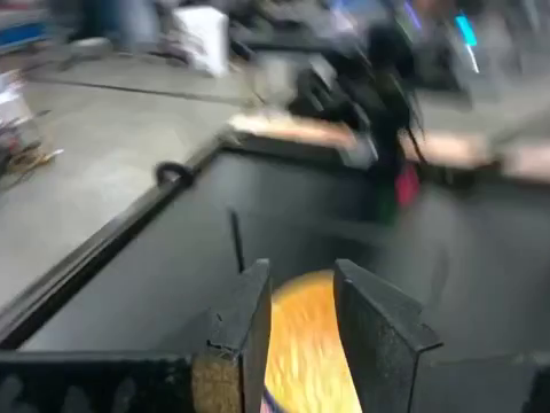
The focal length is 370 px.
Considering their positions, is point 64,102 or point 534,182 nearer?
point 534,182

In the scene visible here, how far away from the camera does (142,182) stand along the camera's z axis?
2644 millimetres

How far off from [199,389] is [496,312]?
1.767 feet

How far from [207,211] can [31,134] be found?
345.5 centimetres

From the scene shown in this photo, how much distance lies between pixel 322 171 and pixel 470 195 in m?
0.280

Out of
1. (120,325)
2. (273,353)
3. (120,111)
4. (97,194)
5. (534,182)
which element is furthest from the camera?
(120,111)

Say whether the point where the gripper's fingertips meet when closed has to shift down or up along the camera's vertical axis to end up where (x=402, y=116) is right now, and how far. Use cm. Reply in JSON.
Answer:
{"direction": "up", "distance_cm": 18.0}

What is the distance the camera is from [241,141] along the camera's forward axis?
898mm

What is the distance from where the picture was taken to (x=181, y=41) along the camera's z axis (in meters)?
4.587

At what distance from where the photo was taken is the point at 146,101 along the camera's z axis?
12.993 feet

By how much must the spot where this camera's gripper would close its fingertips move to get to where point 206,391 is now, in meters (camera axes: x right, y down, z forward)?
(-0.016, -0.001, -0.071)

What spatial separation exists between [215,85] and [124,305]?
4066 mm

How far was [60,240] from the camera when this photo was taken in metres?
2.156

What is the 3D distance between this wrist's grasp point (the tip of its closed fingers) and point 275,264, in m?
0.461

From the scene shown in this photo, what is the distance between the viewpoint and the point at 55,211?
238.8 centimetres

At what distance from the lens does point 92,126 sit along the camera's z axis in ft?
11.394

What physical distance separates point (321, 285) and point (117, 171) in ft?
9.212

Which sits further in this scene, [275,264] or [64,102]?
[64,102]

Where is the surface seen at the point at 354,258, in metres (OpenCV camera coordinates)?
(0.121, 0.079, 0.565)

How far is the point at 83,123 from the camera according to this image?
3.552 meters

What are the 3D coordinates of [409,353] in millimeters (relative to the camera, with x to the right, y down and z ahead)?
(22, 24, 61)

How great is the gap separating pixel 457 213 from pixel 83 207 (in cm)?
238.7

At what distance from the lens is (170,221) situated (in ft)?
2.183

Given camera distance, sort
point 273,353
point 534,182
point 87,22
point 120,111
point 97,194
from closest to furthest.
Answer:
point 273,353, point 534,182, point 97,194, point 120,111, point 87,22

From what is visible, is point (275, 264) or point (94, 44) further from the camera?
point (94, 44)

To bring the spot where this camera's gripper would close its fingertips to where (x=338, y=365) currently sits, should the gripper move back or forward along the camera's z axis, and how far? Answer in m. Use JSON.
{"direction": "forward", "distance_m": 0.180}

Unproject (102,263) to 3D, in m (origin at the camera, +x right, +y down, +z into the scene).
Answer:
(-0.275, 0.091, 0.584)
